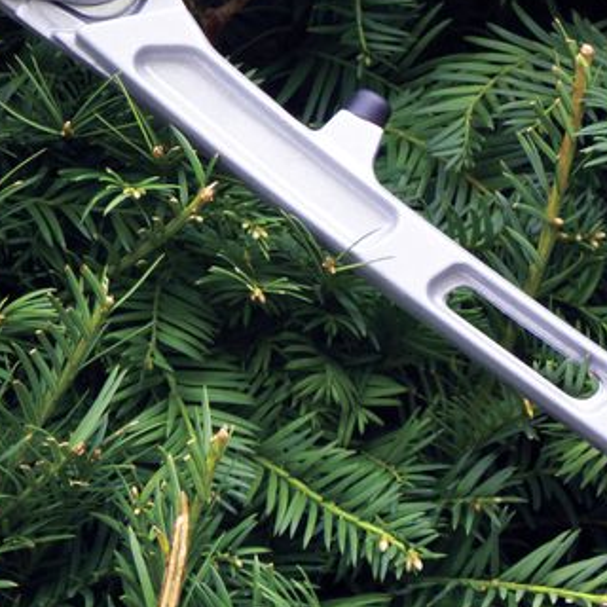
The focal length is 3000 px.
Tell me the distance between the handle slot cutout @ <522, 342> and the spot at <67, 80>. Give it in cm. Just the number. 16.8
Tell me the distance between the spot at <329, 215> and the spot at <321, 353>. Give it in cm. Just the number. 6.4
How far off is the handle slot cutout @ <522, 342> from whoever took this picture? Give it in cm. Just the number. 96.0
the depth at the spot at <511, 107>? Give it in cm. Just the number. 99.2
